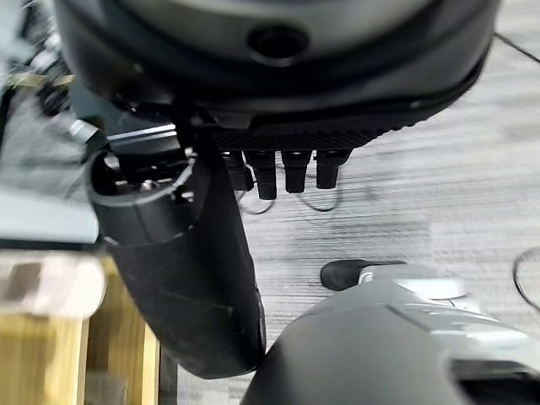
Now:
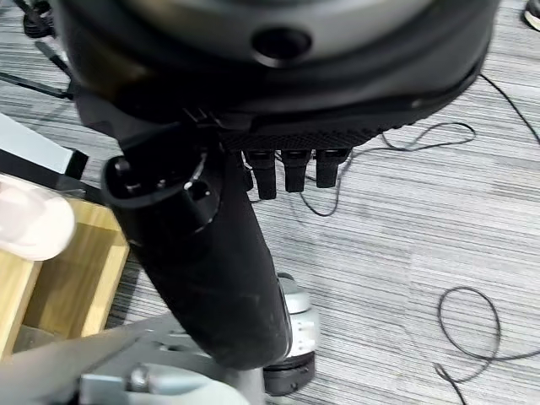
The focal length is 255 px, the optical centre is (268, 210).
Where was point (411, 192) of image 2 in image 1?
[413, 161]
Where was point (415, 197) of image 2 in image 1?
[418, 164]
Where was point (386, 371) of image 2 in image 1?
hidden
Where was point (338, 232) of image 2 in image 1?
[350, 220]
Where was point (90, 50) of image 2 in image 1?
on the gripper
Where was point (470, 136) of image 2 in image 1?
hidden
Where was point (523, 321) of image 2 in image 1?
out of view
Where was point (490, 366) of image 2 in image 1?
out of view
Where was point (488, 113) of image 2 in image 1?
hidden
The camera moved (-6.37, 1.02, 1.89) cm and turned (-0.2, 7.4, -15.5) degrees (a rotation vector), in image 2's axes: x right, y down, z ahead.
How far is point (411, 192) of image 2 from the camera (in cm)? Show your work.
Same point in image 1: (413, 161)
Lens distortion: small
Without the rotation = (413, 161) rotated by (0.2, -7.4, 15.5) degrees = (380, 197)
Shift in x = 380 - 411 = -31 px
Pixels from centre = 380 - 268 = 112 px
Depth = (focal length × move right - pixels from centre × move ahead) / shift = (255 × (-6.37) - 112 × 1.89) / (-31) = (-1624.35 - 211.68) / (-31) = -1836.03 / (-31) = 59.2 cm
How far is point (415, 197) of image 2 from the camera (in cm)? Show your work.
Same point in image 1: (418, 164)
Lens distortion: small
Without the rotation = (418, 164) rotated by (0.2, -7.4, 15.5) degrees = (383, 201)
Shift in x = 383 - 415 = -32 px
Pixels from centre = 383 - 268 = 115 px
Depth = (focal length × move right - pixels from centre × move ahead) / shift = (255 × (-6.37) - 115 × 1.89) / (-32) = (-1624.35 - 217.35) / (-32) = -1841.7 / (-32) = 57.6 cm
